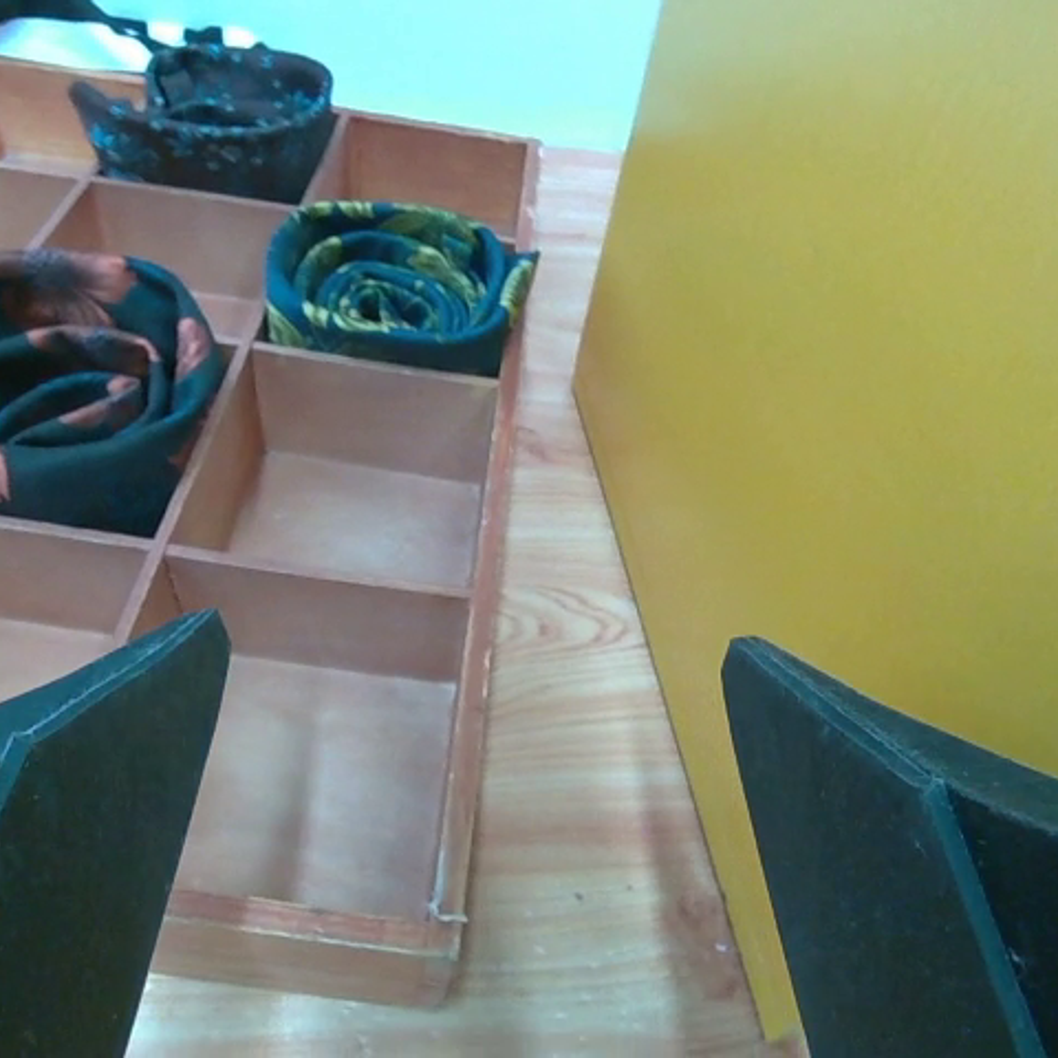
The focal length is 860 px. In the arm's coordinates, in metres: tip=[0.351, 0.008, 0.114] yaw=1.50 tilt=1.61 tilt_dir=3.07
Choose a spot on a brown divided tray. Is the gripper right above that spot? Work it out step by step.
Brown divided tray: at (336, 519)
Spot straight below the gripper: (453, 790)
Offset right in the picture: about -0.042 m
Offset up in the picture: about 0.114 m
Picture right, in the arm's axes = (cos(yaw), sin(yaw)) = (cos(1.50), sin(1.50)) = (0.071, 0.997)
Picture up, in the arm's axes = (-sin(yaw), cos(yaw)) = (-0.997, 0.071)
Move = offset right * picture right + offset up * picture up = -0.042 * (0.071, 0.997) + 0.114 * (-0.997, 0.071) = (-0.117, -0.034) m
New position = tip + move = (0.351, 0.008) + (-0.117, -0.034) = (0.234, -0.026) m
Length of the move = sqrt((-0.117)^2 + (-0.034)^2) = 0.122 m
Lined up (within 0.02 m)? 0.122 >= 0.02, so no
